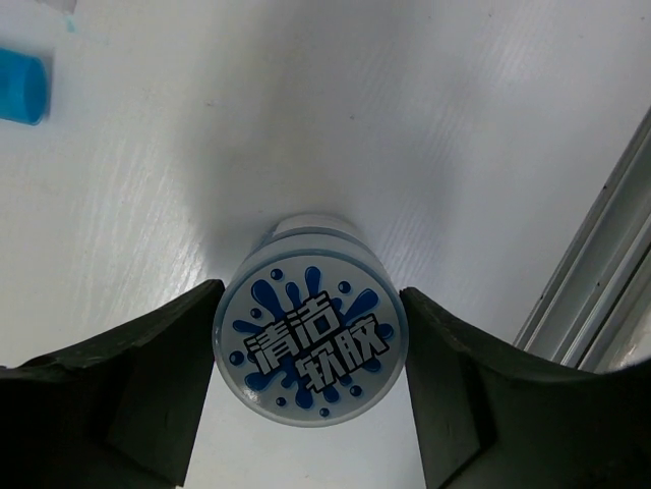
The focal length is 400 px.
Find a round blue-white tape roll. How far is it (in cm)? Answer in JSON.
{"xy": [310, 346], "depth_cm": 12.5}
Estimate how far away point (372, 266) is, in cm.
12.5
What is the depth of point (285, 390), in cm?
12.7
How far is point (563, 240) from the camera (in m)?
0.211
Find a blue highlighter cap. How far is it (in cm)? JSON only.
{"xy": [20, 87], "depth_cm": 14.9}
